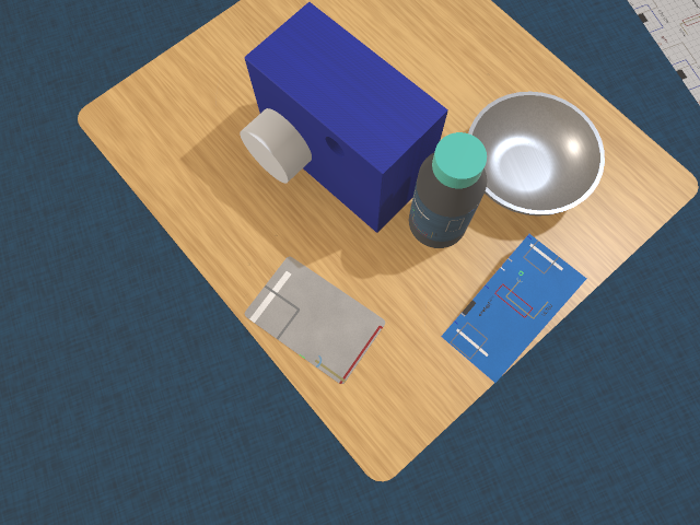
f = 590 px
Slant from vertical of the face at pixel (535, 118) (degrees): 40 degrees
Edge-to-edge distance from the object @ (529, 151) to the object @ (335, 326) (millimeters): 113 millimetres
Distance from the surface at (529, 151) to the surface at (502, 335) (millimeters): 146 millimetres
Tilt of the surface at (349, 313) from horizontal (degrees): 0 degrees
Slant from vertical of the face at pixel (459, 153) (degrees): 90 degrees
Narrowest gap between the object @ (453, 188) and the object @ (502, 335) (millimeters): 35 millimetres
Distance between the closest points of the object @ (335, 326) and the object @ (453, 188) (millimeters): 63 millimetres
